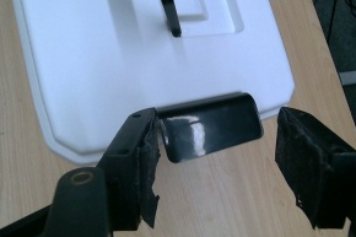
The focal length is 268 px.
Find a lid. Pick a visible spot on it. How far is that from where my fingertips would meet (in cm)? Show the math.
Where the fingertips would meet: pixel (216, 124), depth ≈ 11.2 cm
Lid: pixel (87, 40), depth ≈ 15.5 cm
Forward = object depth - fingertip depth = 15.5 - 11.2 = 4.3 cm
Right of the fingertips ≈ -7.1 cm
Down from the fingertips ≈ -4.6 cm
Total distance = √(forward² + right² + down²) = √(4.3² + (-7.1)² + (-4.6)²) = 9.5 cm
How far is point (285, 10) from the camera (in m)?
0.429
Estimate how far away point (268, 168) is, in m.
0.352
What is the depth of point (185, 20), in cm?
19.0
